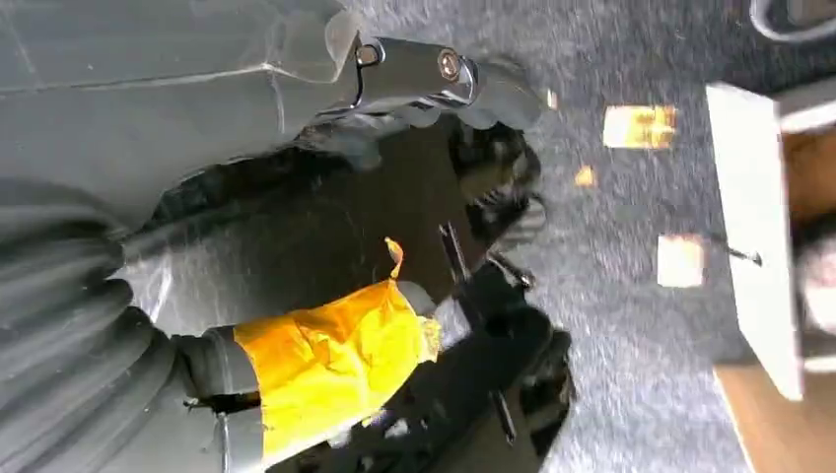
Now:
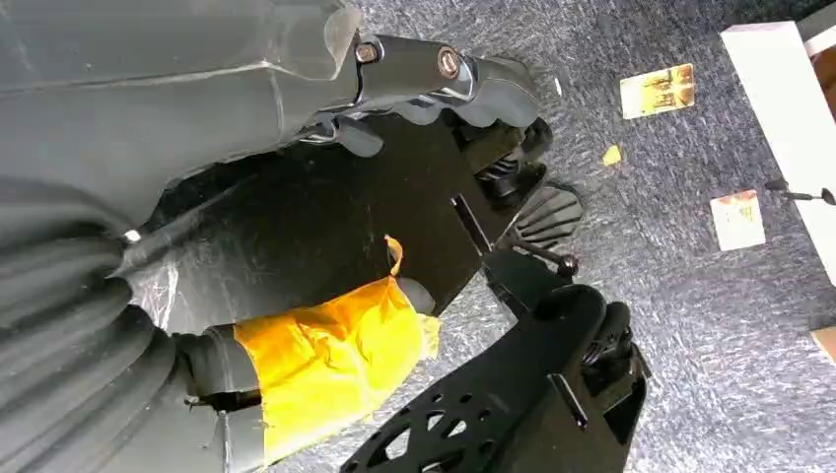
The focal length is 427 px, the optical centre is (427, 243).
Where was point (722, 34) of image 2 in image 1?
[707, 88]
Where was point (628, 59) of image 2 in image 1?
[619, 89]
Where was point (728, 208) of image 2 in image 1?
[672, 245]
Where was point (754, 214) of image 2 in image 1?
[693, 256]
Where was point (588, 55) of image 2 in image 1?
[584, 76]
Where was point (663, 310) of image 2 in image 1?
[596, 325]
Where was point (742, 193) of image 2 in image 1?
[688, 235]
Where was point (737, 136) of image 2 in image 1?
[697, 183]
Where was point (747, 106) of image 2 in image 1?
[711, 159]
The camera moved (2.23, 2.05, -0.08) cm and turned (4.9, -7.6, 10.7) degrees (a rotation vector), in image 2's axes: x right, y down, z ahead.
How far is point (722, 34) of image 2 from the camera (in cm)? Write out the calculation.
In image 1: (707, 88)
Lens distortion: small
Corrected for the turn = (707, 88) rotated by (-4.9, 7.6, -10.7) degrees = (750, 58)
Parallax in x = 750 - 722 = 28 px
Pixels from centre = 750 - 427 = 323 px
Depth = (focal length * move right - pixels from centre * move ahead) / parallax = (427 * 2.23 - 323 * (-0.08)) / 28 = (952.21 - (-25.84)) / 28 = 978.05 / 28 = 34.9 cm
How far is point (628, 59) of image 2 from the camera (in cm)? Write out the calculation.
In image 1: (619, 89)
Lens distortion: small
Corrected for the turn = (619, 89) rotated by (-4.9, 7.6, -10.7) degrees = (653, 81)
Parallax in x = 653 - 628 = 25 px
Pixels from centre = 653 - 427 = 226 px
Depth = (focal length * move right - pixels from centre * move ahead) / parallax = (427 * 2.23 - 226 * (-0.08)) / 25 = (952.21 - (-18.08)) / 25 = 970.29 / 25 = 38.8 cm
